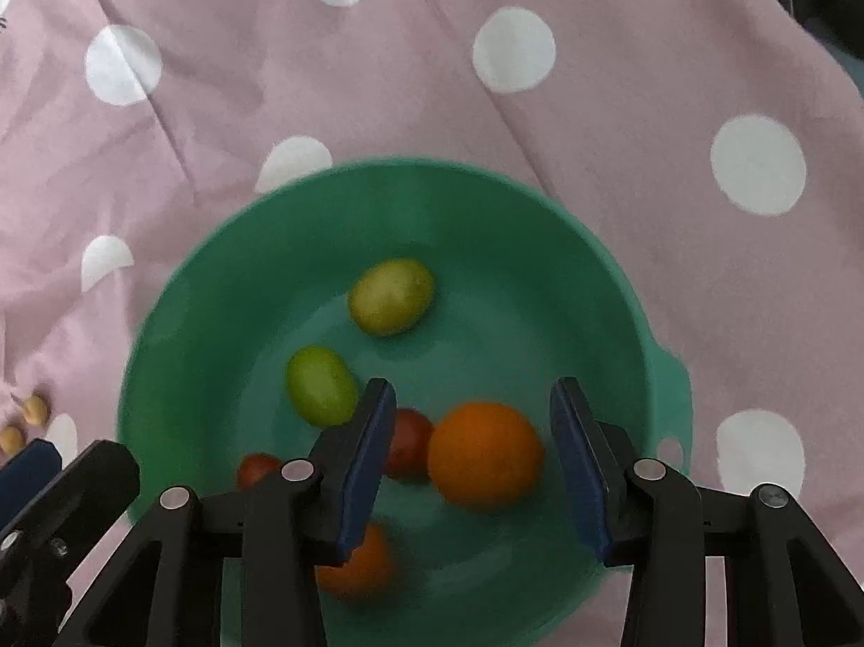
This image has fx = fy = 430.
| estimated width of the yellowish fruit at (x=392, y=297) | 4.5 cm |
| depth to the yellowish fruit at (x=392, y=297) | 20.4 cm |
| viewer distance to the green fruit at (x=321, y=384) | 18.1 cm |
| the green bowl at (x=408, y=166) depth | 18.8 cm |
